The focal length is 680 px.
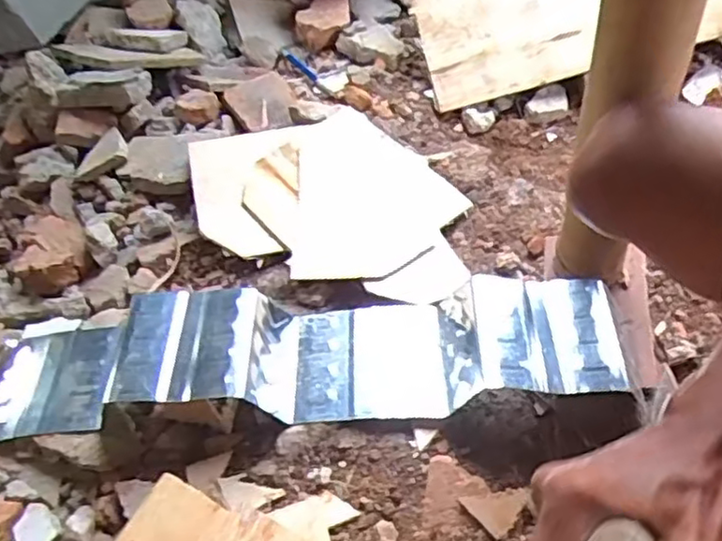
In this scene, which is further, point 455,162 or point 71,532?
point 455,162

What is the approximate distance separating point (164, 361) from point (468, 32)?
0.642m

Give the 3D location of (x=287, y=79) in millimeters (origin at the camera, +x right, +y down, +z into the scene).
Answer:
(-107, -278, 994)

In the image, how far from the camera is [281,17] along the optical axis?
1.093 metres

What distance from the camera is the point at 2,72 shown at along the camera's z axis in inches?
40.38

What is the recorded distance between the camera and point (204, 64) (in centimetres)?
100.2

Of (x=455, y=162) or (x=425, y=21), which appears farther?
(x=425, y=21)

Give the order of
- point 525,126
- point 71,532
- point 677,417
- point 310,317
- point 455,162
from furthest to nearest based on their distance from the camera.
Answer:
1. point 525,126
2. point 455,162
3. point 310,317
4. point 71,532
5. point 677,417

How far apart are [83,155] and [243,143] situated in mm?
234

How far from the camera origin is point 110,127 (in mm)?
892

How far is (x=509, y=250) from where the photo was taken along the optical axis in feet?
2.460

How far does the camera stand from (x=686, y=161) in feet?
1.455

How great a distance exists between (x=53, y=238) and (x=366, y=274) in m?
0.372

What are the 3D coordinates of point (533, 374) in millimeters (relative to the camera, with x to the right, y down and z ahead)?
(146, 88, 571)

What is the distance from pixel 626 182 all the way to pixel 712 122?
67 millimetres

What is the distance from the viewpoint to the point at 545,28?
3.142 ft

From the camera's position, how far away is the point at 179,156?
84.6 centimetres

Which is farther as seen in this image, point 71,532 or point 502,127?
point 502,127

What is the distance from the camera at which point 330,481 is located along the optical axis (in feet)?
1.951

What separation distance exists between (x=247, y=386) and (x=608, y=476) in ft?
1.204

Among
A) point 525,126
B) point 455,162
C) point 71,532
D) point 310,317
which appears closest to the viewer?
point 71,532

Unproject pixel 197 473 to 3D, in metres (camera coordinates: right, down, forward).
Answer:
(-0.146, 0.181, 0.616)

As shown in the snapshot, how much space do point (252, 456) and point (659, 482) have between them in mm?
399
